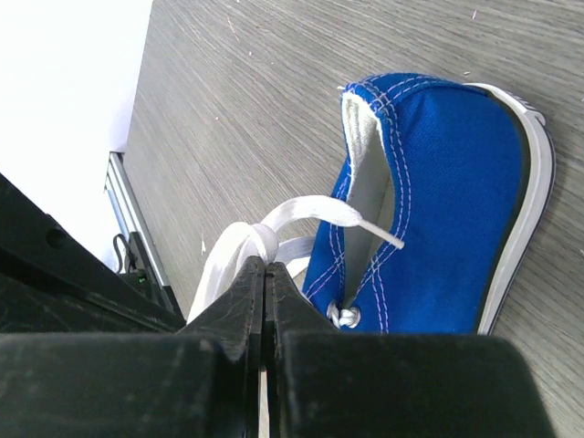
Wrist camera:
**How far must the end effector move forward until its tips are level with the blue shoe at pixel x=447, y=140?**
2.0 centimetres

**Compute the lateral displacement of the blue shoe from the center of the fingertips.**
right: 6.0 centimetres

